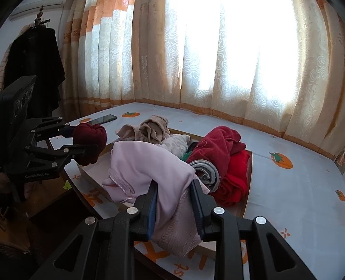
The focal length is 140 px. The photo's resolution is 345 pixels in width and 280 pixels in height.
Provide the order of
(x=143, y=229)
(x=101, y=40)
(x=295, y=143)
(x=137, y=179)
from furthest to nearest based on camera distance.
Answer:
(x=101, y=40), (x=295, y=143), (x=137, y=179), (x=143, y=229)

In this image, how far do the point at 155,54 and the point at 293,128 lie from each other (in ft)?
2.621

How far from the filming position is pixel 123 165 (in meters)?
0.119

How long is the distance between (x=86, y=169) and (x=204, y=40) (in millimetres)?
680

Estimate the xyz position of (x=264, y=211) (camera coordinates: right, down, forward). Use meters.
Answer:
(0.171, 0.131, 0.200)

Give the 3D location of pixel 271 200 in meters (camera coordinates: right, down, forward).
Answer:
(0.204, 0.121, 0.219)

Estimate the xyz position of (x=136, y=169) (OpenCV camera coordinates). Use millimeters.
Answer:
(-31, 25, 115)

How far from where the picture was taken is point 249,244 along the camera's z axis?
55 millimetres

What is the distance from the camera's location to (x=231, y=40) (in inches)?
18.57

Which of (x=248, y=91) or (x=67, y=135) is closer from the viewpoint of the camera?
(x=67, y=135)

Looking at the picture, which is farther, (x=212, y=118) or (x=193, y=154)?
(x=212, y=118)

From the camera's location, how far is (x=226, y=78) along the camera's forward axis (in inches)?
22.48

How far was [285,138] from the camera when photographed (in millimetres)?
475

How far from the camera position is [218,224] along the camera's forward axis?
0.218ft

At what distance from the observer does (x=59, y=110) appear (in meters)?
1.266

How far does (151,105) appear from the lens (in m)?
0.770

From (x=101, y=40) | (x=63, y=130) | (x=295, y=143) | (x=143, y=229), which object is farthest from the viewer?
(x=101, y=40)

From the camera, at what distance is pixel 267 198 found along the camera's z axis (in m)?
0.226

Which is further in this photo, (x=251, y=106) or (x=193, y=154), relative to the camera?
(x=251, y=106)

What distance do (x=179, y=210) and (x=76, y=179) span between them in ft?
0.819

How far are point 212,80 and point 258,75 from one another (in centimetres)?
22.2

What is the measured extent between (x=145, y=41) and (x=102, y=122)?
54.6 cm

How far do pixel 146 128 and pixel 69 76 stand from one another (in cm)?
163.0
